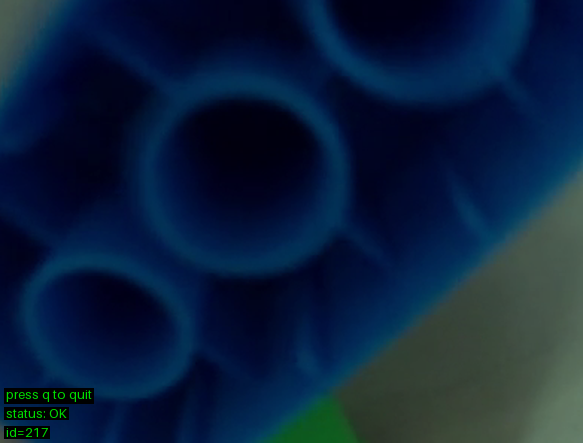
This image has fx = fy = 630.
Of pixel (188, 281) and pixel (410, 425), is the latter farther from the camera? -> yep
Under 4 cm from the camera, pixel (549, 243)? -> nope
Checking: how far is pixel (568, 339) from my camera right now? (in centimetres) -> 7.1 cm from the camera.
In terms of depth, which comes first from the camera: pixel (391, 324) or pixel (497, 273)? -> The nearer one is pixel (391, 324).
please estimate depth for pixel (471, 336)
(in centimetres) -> That's 7.1 cm.
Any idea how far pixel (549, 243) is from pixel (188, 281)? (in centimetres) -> ~4.2 cm
